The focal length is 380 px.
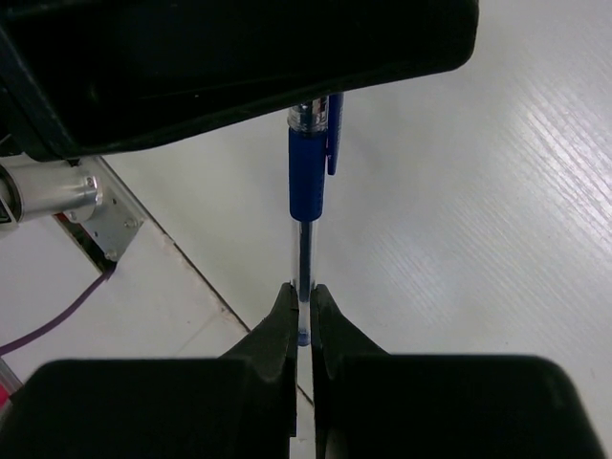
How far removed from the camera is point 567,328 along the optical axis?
26.4cm

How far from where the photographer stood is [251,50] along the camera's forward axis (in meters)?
0.07

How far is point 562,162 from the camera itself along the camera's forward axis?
23.4cm

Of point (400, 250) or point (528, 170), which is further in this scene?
point (400, 250)

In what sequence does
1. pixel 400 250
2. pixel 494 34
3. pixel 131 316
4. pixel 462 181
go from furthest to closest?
pixel 131 316 > pixel 400 250 > pixel 462 181 > pixel 494 34

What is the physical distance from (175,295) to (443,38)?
403mm

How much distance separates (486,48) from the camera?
23.2 centimetres

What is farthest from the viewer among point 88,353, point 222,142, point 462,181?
point 88,353

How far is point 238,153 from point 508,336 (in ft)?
0.86

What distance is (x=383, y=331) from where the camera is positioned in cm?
32.7

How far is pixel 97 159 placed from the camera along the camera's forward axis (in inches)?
15.94

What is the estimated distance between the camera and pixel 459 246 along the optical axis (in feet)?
0.91

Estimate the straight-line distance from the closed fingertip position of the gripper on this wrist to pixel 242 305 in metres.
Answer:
0.25

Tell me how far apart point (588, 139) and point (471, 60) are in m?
0.09

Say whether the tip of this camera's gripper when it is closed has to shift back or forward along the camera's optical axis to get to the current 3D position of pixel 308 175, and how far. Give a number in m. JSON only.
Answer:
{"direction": "back", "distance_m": 0.043}

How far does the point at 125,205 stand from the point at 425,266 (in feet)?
1.02

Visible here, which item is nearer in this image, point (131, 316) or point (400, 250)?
point (400, 250)

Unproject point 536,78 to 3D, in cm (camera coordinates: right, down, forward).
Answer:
(13.6, -9.4, 22.6)

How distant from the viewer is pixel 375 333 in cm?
33.0

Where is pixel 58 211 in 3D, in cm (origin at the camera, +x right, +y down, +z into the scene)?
(-26.9, -2.4, 39.5)

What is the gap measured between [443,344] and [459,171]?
0.466 ft

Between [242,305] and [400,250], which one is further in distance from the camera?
[242,305]

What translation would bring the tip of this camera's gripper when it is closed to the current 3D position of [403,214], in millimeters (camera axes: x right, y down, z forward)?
(71, -36, 138)

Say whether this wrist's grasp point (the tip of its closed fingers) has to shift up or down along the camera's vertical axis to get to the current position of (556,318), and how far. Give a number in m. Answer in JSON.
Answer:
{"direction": "down", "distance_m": 0.039}

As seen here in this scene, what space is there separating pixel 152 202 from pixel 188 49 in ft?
1.16

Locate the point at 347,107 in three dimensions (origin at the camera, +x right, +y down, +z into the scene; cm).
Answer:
(2.6, -9.4, 27.8)

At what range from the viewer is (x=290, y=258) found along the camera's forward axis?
343mm
